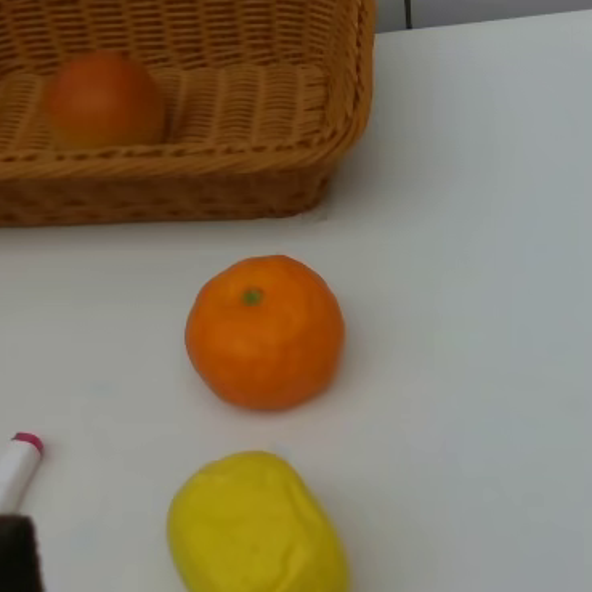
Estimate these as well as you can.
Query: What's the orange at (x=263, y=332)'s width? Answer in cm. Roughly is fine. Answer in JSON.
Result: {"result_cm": 7}
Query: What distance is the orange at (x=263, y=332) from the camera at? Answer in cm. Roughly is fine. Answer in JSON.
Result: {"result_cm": 42}
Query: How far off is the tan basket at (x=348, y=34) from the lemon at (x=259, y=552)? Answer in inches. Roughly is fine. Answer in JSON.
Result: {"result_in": 13}
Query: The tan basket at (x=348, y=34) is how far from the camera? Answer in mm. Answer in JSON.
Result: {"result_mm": 569}
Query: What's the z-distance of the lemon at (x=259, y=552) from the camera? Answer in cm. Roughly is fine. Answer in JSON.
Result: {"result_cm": 35}
